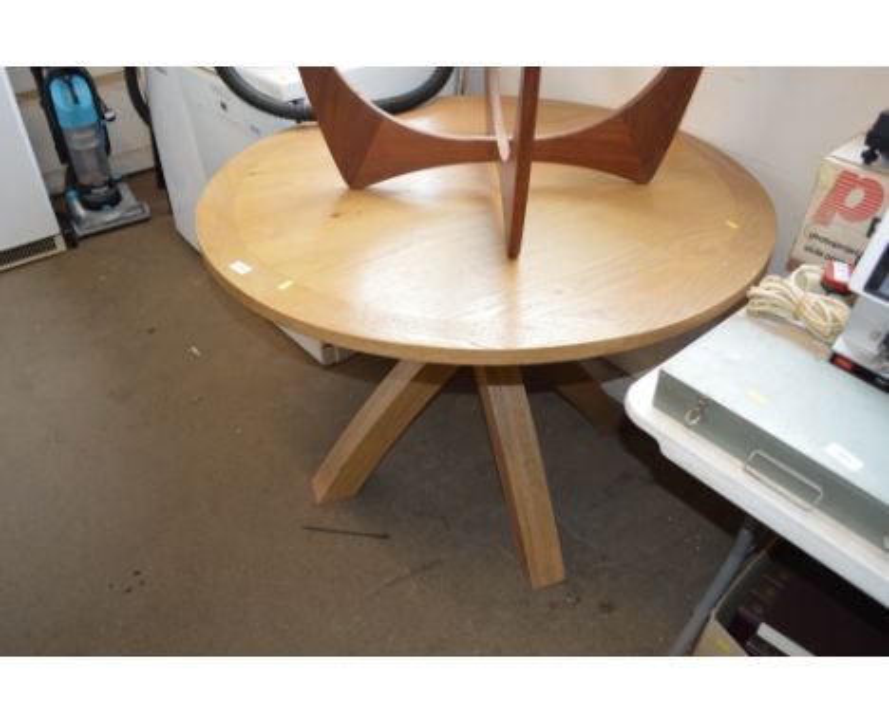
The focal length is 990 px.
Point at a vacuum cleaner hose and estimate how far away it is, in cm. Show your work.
Location: (304, 107)
Endpoints: (234, 93), (443, 86)
Apparent size = √((443 - 234)² + (93 - 86)²) = 209 px
Actual size ≈ 50.1 cm
Depth = focal length × actual size / apparent size = 990 × 50.1 / 209 = 237.3 cm
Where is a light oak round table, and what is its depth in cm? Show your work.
Location: (472, 291)
Endpoints: (215, 274), (751, 279)
Apparent size = √((751 - 215)² + (279 - 274)²) = 536 px
Actual size ≈ 103.5 cm
Depth = focal length × actual size / apparent size = 990 × 103.5 / 536 = 191.2 cm
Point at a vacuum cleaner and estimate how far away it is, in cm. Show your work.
Location: (86, 154)
Endpoints: (57, 69), (111, 228)
Apparent size = √((111 - 57)² + (228 - 69)²) = 168 px
Actual size ≈ 58.6 cm
Depth = focal length × actual size / apparent size = 990 × 58.6 / 168 = 345.3 cm
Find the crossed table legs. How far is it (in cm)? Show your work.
Location: (502, 437)
Endpoints: (350, 426), (612, 426)
Apparent size = 612 - 350 = 262 px
Actual size ≈ 61.6 cm
Depth = focal length × actual size / apparent size = 990 × 61.6 / 262 = 232.8 cm
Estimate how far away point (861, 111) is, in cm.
198.5
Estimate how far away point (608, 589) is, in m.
2.317
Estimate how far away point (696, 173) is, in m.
2.146
